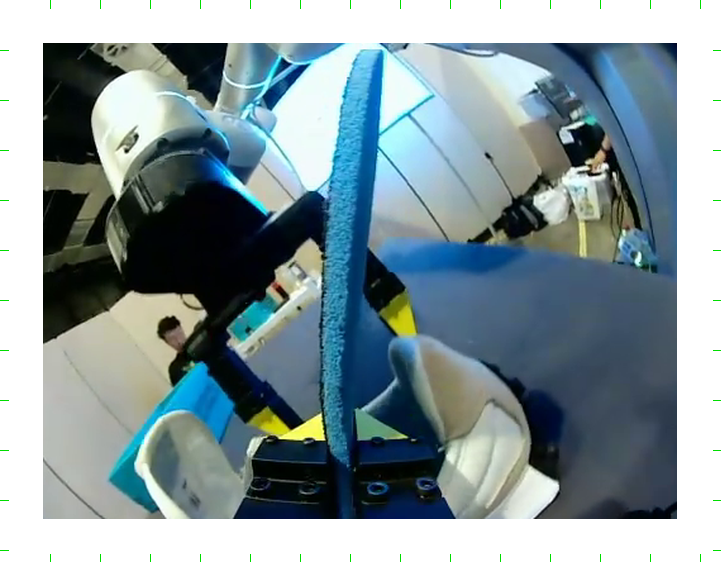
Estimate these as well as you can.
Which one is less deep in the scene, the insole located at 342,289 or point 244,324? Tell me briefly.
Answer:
Closer: the insole located at 342,289
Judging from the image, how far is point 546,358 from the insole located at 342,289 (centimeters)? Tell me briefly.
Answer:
Roughly 19.8 centimeters.
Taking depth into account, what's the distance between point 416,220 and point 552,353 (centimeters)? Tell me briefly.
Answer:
It comes to 211.1 centimeters.
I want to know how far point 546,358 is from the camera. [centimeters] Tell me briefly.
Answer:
Point 546,358 sits about 17.2 centimeters away.
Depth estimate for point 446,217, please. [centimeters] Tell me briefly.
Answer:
218.0 centimeters from the camera.
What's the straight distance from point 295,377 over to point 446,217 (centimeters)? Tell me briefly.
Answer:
approx 204.5 centimeters
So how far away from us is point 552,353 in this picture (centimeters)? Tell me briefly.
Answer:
I'd say 17.0 centimeters.
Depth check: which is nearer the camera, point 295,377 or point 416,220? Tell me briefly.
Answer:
Point 295,377, it seems.
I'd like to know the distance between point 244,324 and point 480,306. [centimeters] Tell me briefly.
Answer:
Somewhere around 182.2 centimeters.
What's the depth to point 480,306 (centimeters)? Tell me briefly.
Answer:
Looks like 29.3 centimeters.
